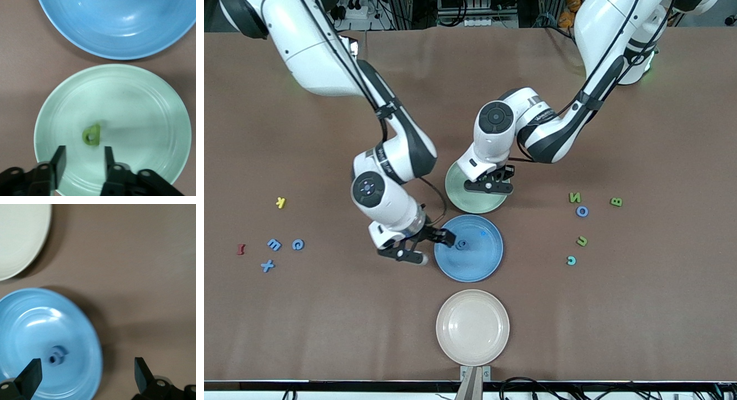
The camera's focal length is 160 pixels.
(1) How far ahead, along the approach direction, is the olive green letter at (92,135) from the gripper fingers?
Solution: Roughly 0.04 meters.
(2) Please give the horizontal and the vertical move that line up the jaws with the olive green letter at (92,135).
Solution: The move is 0.01 meters right and 0.01 meters up.
